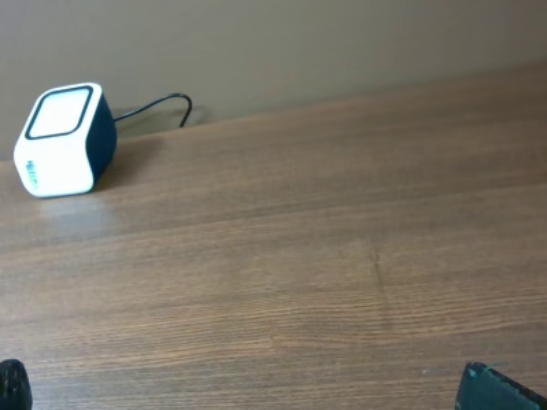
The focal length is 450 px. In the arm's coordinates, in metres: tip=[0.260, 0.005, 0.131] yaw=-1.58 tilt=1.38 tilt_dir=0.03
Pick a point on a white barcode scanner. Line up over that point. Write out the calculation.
White barcode scanner: at (66, 143)
Where the gripper would land: below the picture
Offset right in the picture ≈ -0.215 m
Offset up in the picture ≈ 0.375 m
Picture right, in the arm's axes = (cos(yaw), sin(yaw)) = (cos(-1.58), sin(-1.58)) = (-0.009, -1.000)
Picture up, in the arm's axes = (-sin(yaw), cos(yaw)) = (1.000, -0.009)
Move = offset right · picture right + offset up · picture up = -0.215 · (-0.009, -1.000) + 0.375 · (1.000, -0.009) = (0.377, 0.212) m
New position = tip + move = (0.260, 0.005) + (0.377, 0.212) = (0.637, 0.217) m
Distance to move = √(0.377² + 0.212²) = 0.433 m
Lined up already (within 0.02 m)? 0.433 ≥ 0.02, so no
